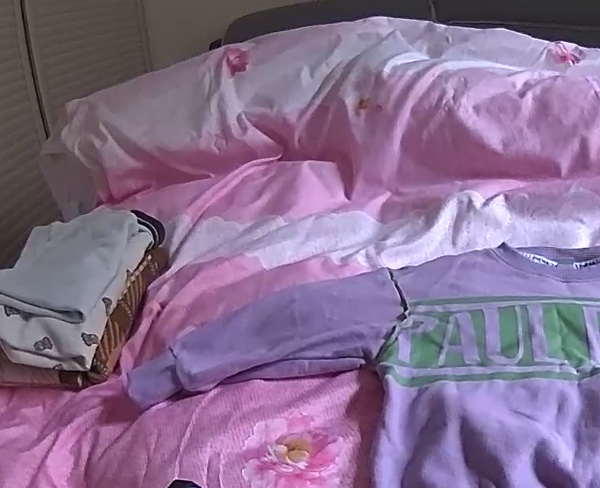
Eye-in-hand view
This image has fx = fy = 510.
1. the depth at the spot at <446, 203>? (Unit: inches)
About 24in
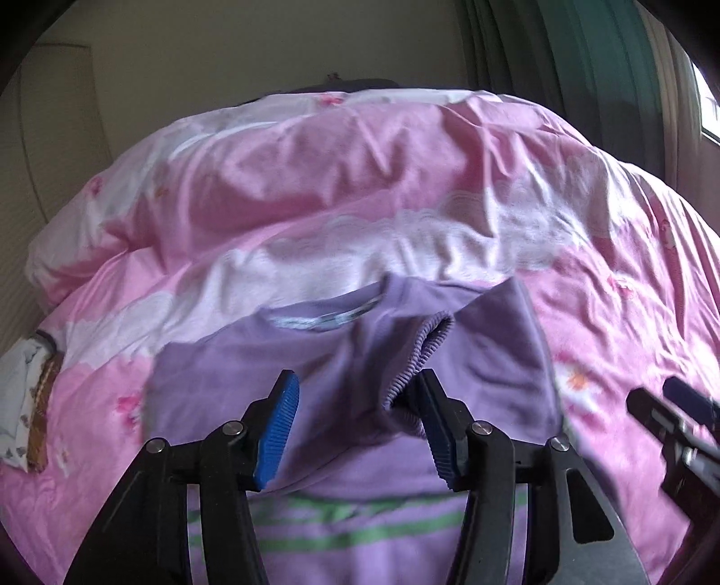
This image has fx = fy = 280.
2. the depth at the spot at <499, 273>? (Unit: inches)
About 11in
